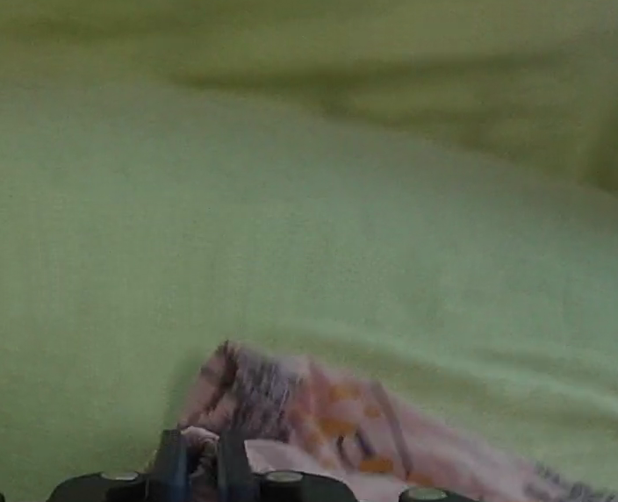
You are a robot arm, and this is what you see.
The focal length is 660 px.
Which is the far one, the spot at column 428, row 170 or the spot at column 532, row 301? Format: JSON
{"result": "spot at column 428, row 170"}

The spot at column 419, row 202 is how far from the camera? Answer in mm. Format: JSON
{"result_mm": 358}

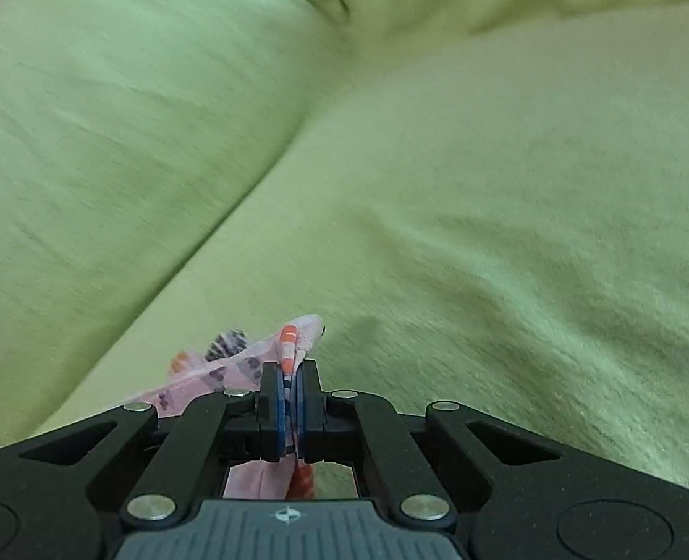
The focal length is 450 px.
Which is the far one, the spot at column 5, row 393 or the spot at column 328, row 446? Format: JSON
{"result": "spot at column 5, row 393"}

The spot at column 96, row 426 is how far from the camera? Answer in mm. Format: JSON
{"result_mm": 73}

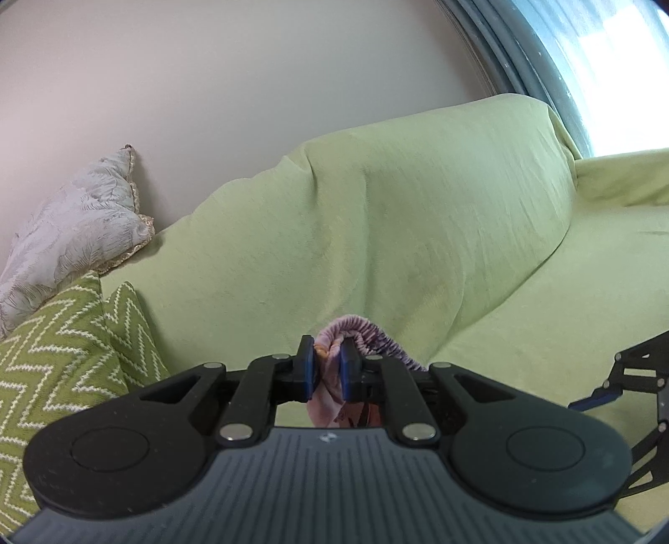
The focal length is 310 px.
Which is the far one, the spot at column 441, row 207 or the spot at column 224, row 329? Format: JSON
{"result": "spot at column 441, row 207"}

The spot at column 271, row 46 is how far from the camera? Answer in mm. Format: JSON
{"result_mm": 724}

